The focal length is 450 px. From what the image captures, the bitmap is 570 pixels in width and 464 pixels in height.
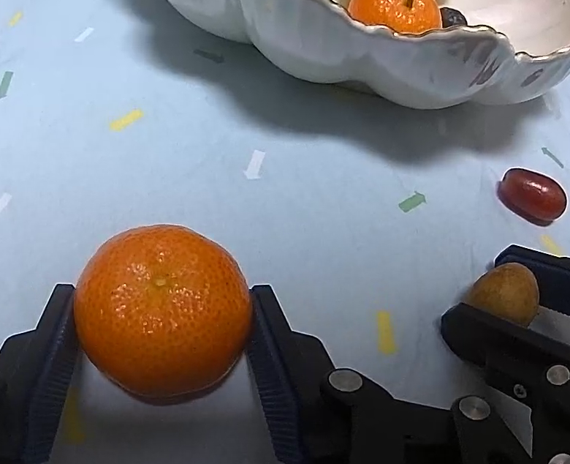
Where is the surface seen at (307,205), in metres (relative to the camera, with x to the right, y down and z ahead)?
(0.008, -0.009, 0.162)

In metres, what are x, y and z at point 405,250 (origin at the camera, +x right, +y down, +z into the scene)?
(0.044, 0.007, 0.159)

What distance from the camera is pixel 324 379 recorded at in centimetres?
8.6

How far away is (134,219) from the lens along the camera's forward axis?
0.470ft

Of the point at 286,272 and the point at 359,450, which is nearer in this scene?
the point at 359,450

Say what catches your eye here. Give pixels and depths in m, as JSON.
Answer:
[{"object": "orange mandarin", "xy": [162, 308], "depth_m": 0.095}, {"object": "blue tablecloth", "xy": [36, 138], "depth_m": 0.152}]

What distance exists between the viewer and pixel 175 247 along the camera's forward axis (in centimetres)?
10.5

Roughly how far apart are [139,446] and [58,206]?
84 mm

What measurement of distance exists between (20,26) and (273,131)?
14.9 cm

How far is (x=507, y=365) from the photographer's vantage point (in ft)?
0.38

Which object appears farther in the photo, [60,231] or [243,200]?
[243,200]

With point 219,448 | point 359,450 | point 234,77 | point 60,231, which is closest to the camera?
point 359,450

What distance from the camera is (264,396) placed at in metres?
0.10

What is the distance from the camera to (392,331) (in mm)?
141

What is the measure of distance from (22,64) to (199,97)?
8.8 cm

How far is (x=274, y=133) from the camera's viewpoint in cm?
17.8

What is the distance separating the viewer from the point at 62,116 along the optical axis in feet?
0.53

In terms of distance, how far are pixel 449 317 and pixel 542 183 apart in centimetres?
8.3
